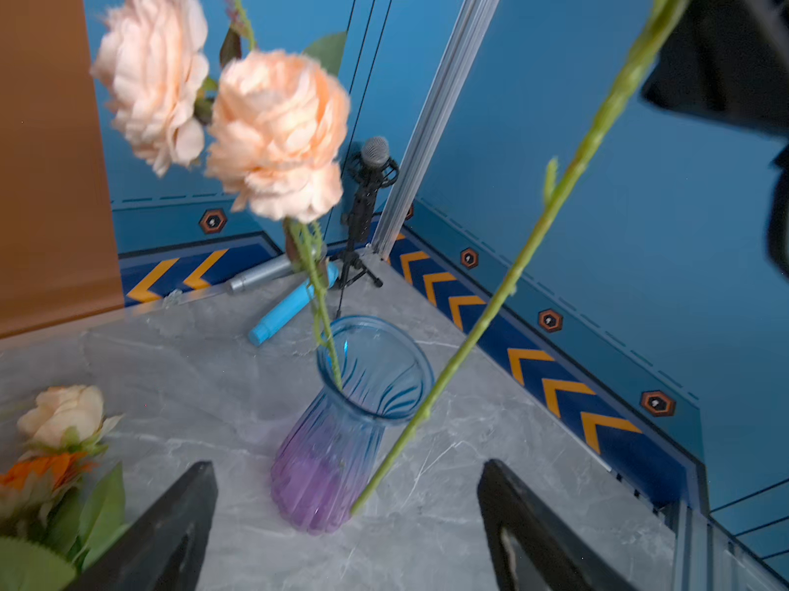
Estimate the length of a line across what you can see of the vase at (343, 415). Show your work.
Physical size ≈ 23.1 cm
Edges: (281, 513), (399, 329)
Apparent size = √((399 - 281)² + (513 - 329)²) = 219 px
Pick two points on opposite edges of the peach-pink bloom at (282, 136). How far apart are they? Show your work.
Physical size ≈ 6.0 cm
Edges: (209, 130), (342, 141)
Apparent size = √((342 - 209)² + (141 - 130)²) = 133 px
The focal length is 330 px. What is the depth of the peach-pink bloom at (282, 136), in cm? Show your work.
Depth = focal length × physical size / apparent size = 330 × 6.0 / 133 = 14.9 cm
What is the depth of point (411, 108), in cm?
68.3
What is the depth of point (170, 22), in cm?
13.8
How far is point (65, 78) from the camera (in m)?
0.33
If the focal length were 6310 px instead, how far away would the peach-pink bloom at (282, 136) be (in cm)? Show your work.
Depth = focal length × physical size / apparent size = 6310 × 6.0 / 133 = 284.7 cm
